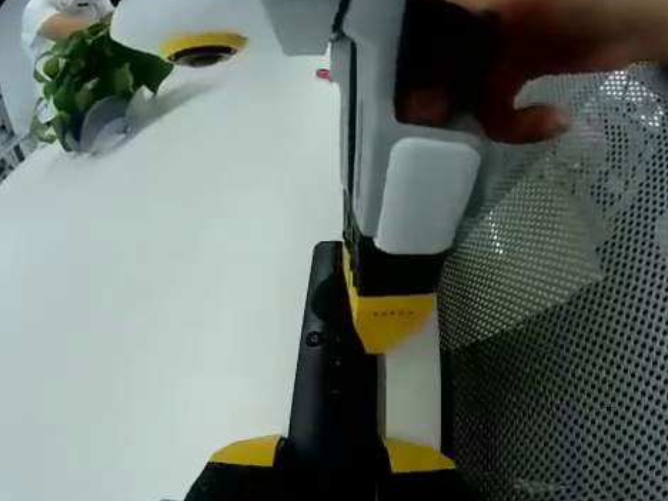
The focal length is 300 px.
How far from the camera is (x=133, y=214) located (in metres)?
0.227

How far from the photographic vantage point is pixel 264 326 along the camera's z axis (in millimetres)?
156

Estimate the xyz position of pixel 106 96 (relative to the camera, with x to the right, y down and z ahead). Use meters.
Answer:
(-0.389, -0.283, 0.361)

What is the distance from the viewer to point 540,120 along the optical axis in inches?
2.92

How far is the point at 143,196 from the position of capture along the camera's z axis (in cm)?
24.4

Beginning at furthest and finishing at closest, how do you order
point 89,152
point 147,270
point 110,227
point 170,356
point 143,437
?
1. point 89,152
2. point 110,227
3. point 147,270
4. point 170,356
5. point 143,437

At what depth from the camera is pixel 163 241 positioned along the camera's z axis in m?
0.202

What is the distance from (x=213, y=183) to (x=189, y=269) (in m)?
0.097

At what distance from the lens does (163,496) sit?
9.1 cm

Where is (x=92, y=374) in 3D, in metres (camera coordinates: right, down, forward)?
(-0.151, 0.072, 0.131)

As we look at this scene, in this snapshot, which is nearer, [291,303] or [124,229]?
[291,303]

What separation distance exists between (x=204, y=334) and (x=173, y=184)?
0.553 ft

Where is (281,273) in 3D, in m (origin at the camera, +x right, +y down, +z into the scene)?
(-0.031, 0.014, 0.179)

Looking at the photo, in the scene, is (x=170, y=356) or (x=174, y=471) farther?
(x=170, y=356)

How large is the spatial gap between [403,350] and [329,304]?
44 millimetres

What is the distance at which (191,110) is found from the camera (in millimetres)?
406

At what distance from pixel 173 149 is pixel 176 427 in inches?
11.91

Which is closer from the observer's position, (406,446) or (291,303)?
(406,446)

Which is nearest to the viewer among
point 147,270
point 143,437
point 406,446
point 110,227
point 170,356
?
point 406,446

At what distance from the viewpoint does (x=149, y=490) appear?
0.300 feet

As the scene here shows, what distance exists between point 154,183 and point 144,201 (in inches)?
1.14

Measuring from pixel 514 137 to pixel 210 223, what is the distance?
199mm

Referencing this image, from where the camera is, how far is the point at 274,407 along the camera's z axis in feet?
0.414
